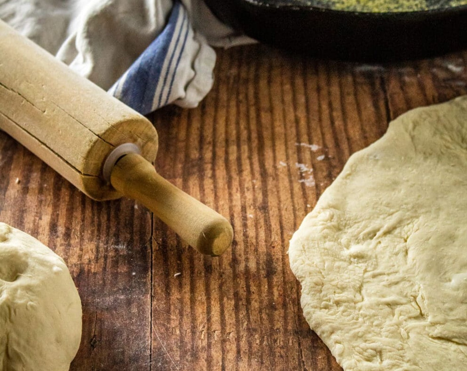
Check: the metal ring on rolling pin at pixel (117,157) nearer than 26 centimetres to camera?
No.
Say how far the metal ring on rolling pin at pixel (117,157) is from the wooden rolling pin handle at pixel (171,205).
Estimated: 5.7 centimetres.
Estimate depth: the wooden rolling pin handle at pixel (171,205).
Around 51.9 centimetres.
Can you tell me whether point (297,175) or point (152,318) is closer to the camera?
Point (152,318) is nearer the lens.
